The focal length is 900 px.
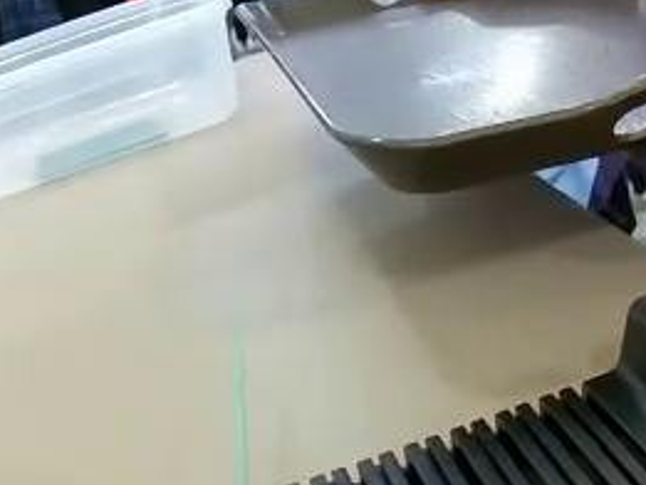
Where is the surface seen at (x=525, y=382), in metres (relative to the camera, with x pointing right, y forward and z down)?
(0.076, 0.325, 0.051)

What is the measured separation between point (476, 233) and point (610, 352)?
0.435 feet

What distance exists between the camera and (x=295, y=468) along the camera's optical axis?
309 mm

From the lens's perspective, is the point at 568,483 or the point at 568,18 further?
the point at 568,18

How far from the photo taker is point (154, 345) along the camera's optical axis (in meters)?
0.42

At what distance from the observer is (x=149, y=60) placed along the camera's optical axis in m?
0.70

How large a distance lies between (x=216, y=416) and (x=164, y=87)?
0.42m

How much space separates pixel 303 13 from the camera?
663 mm

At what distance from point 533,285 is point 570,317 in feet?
0.11

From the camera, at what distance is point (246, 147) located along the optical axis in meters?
0.68

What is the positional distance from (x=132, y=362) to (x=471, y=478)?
0.20m

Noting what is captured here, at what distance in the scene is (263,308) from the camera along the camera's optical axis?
42.9 cm

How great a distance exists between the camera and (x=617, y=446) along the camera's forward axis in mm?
257

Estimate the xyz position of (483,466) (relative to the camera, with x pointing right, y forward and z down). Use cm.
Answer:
(5.0, 26.5, 6.7)

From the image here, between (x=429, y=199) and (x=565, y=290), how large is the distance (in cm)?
13.9

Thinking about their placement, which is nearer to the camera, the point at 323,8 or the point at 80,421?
the point at 80,421

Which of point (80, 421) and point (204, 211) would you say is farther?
point (204, 211)

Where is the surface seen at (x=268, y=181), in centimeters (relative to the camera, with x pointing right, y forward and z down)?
(-3.6, 59.2, -4.1)

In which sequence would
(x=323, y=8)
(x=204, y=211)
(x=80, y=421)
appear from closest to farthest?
(x=80, y=421), (x=204, y=211), (x=323, y=8)

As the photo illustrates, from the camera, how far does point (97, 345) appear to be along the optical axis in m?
0.44

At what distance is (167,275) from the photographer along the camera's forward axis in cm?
49.4

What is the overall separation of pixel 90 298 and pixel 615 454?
0.33 m

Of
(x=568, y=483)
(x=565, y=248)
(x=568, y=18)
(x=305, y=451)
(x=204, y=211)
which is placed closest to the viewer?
(x=568, y=483)
